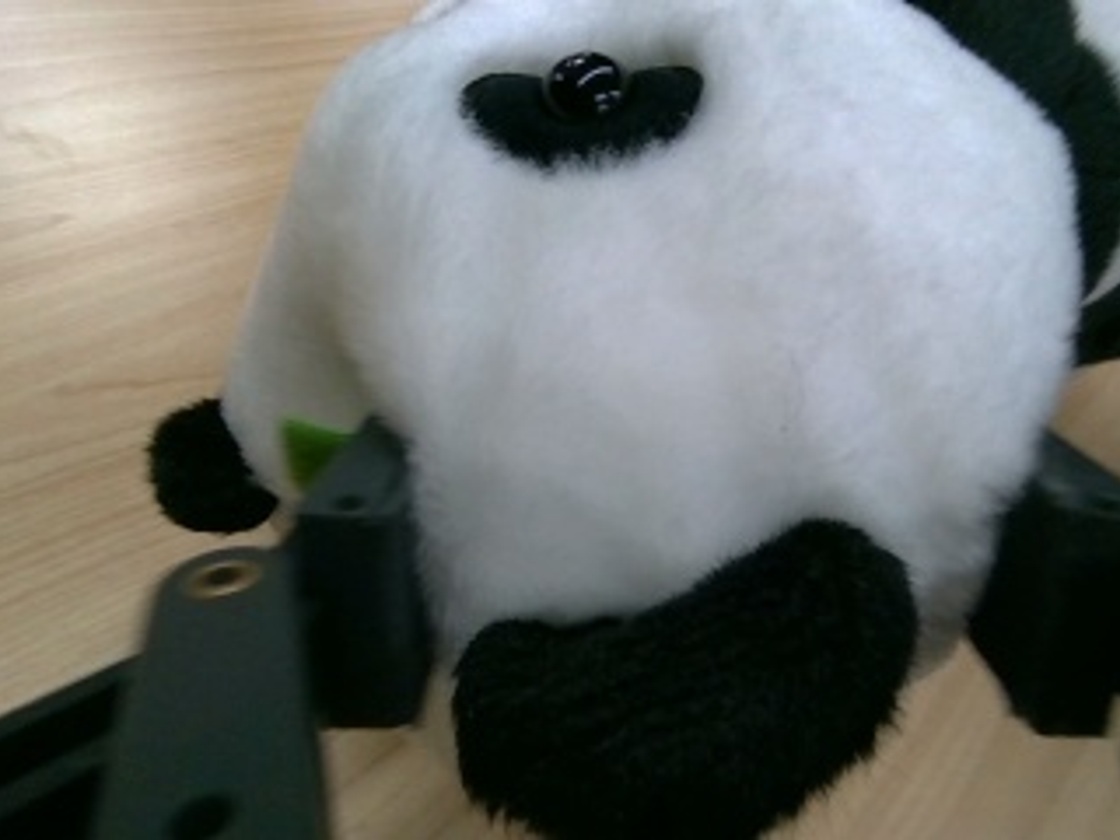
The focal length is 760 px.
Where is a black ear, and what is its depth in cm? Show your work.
Pixel: (691, 691)
Endpoints: (464, 783), (916, 635)
Apparent span = sqrt((916 - 464)^2 + (783 - 635)^2) = 476 px
True span: about 4.2 cm
Distance from the camera = focal length * true span / apparent span = 760 * 4.2 / 476 = 6.7 cm
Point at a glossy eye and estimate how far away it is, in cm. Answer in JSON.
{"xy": [586, 82], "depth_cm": 9.0}
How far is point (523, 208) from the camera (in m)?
0.086
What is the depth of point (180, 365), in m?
0.198
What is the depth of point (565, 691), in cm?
6.6
